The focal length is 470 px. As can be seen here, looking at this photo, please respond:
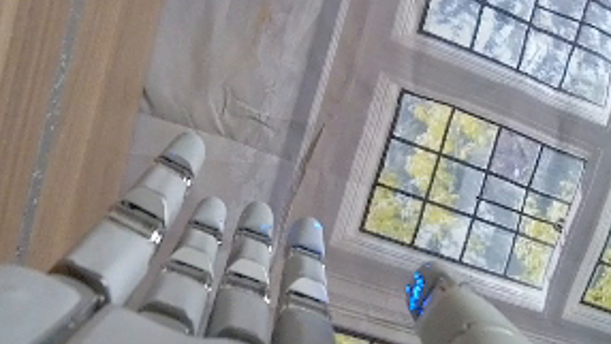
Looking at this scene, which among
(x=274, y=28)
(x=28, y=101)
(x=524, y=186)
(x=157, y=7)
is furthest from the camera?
(x=524, y=186)

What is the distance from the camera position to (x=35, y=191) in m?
0.288

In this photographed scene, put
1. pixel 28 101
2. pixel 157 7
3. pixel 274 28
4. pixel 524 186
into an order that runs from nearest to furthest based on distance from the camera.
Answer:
pixel 28 101 → pixel 157 7 → pixel 274 28 → pixel 524 186

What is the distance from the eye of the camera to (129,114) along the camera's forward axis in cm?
49.7

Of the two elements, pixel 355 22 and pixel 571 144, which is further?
pixel 571 144

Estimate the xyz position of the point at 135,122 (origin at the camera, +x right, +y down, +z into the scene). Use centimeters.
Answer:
(-19.4, -5.0, 53.5)

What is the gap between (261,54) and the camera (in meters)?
0.570

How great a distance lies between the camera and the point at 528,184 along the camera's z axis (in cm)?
63.0

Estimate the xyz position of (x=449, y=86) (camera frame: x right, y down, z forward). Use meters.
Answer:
(0.171, -0.092, 0.605)

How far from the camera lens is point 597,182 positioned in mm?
656

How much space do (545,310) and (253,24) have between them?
0.507m

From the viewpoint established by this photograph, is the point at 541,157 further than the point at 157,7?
Yes

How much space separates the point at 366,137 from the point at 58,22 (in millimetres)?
379

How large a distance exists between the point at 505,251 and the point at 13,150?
56.6 cm

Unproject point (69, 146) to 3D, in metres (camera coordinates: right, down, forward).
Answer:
(-0.171, -0.017, 0.335)

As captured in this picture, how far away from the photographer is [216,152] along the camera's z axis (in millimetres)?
558

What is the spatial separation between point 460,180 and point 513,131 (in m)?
0.090

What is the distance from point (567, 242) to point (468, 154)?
182mm

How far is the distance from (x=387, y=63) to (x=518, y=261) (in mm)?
289

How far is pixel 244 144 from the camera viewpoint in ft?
1.847

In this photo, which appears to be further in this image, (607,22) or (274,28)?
(607,22)

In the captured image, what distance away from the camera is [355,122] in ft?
1.908

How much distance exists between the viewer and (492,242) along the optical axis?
2.022 ft
